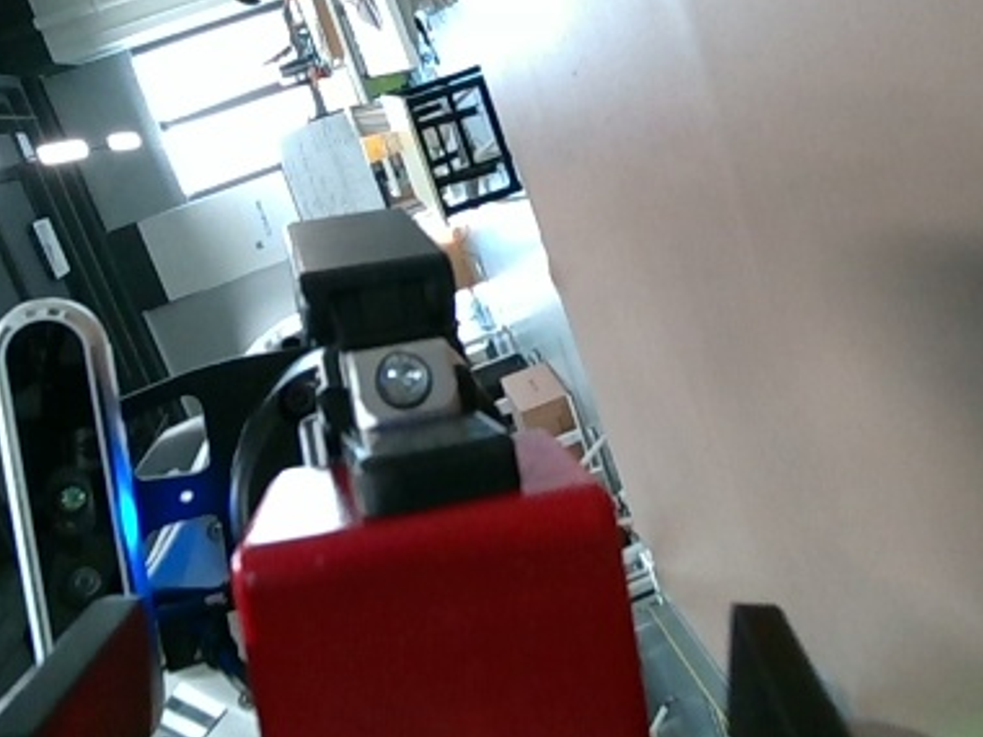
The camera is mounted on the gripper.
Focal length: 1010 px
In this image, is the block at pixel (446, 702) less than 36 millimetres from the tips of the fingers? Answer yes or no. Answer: yes
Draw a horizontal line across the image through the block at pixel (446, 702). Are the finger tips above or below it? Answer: above
